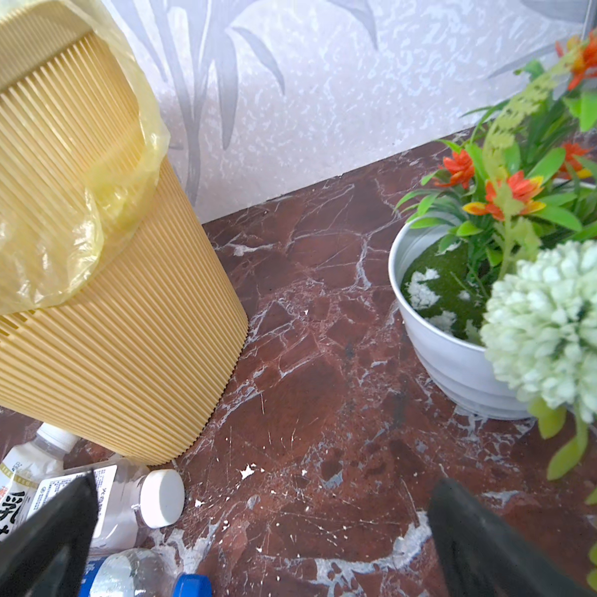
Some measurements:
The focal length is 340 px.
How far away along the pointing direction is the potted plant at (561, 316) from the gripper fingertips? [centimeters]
Something like 3.8 cm.

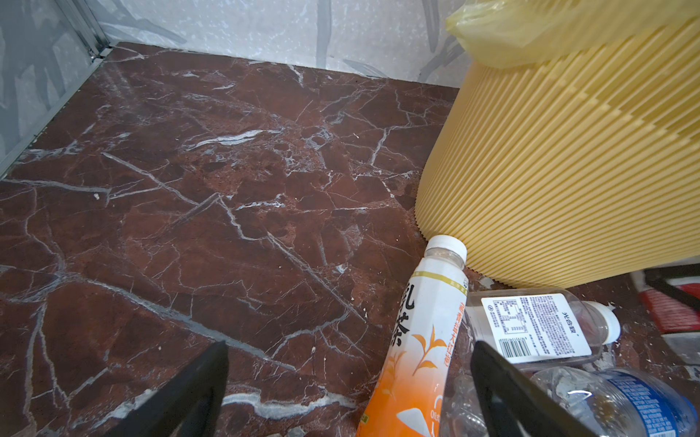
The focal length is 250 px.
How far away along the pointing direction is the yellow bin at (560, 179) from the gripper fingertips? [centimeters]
Something like 9.2 cm.

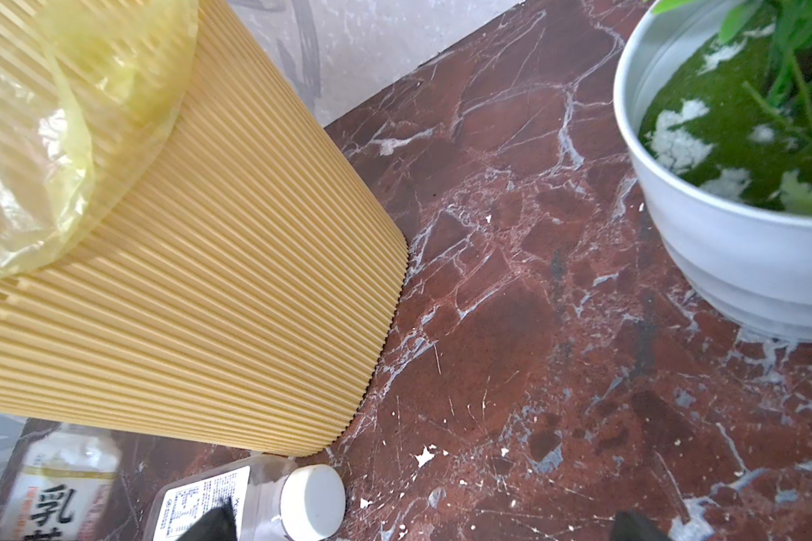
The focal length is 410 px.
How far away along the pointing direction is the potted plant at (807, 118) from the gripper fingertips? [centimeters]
Something like 8.2 cm.

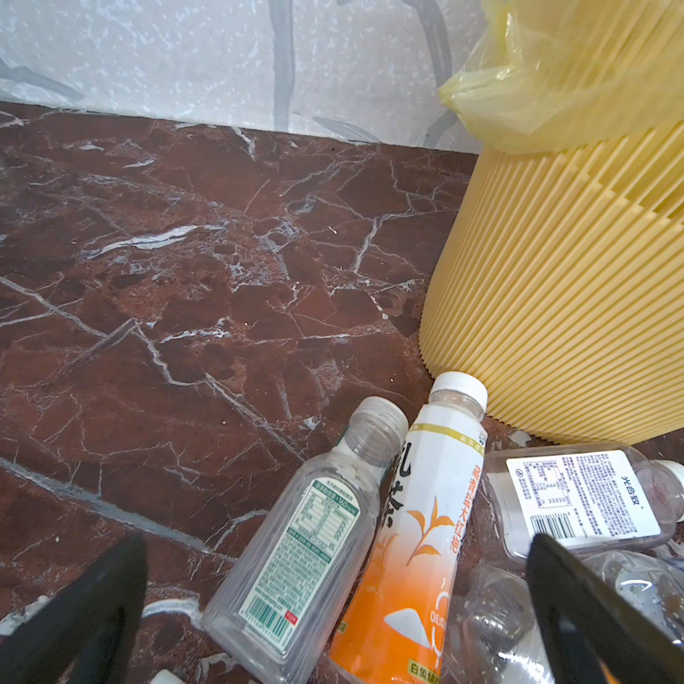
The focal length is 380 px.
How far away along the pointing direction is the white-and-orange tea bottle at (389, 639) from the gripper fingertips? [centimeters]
Something like 4.5 cm.

